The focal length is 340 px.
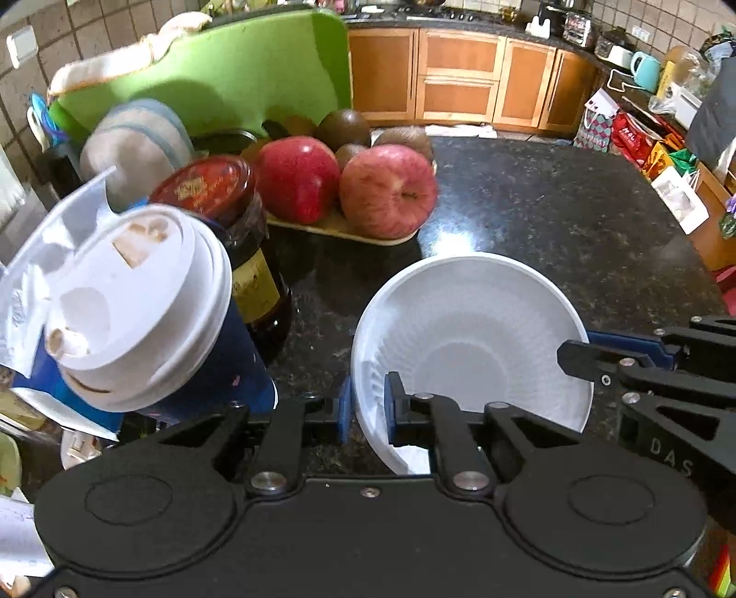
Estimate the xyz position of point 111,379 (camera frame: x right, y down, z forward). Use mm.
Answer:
(-91, 28, 91)

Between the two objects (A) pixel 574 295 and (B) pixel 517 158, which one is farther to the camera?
(B) pixel 517 158

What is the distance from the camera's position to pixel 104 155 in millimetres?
236

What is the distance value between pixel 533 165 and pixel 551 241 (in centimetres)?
14.3

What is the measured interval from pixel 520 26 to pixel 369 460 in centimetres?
299.2

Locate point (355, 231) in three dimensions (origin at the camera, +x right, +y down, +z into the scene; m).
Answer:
(-0.015, -0.059, 0.299)

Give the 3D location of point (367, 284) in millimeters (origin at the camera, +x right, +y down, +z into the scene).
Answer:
(-4, -12, 290)

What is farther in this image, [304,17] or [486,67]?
[486,67]

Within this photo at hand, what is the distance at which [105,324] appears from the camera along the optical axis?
0.09 metres

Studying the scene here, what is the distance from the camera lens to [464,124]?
7.721ft

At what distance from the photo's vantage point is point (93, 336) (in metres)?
0.09

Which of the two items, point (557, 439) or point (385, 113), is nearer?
point (557, 439)

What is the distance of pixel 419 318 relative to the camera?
19.7 cm

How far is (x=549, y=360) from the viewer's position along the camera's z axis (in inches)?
6.96

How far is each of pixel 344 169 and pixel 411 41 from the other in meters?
2.21

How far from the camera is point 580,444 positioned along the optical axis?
0.213ft

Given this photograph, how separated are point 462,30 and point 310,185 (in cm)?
230.1

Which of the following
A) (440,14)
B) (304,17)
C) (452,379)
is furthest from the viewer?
(440,14)

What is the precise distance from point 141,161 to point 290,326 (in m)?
0.22

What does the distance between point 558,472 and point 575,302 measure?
0.27 meters

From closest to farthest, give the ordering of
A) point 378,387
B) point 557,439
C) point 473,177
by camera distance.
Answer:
1. point 557,439
2. point 378,387
3. point 473,177

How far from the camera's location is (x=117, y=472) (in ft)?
0.17

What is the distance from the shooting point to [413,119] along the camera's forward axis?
2.33 meters
